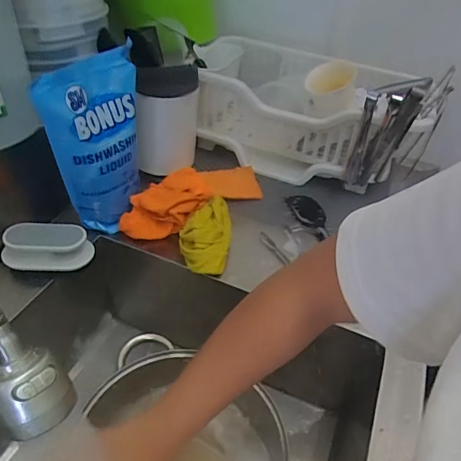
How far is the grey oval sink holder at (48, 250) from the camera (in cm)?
56.7
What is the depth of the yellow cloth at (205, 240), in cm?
64.3
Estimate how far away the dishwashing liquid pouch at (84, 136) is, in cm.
57.3
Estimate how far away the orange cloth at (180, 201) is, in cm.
69.7
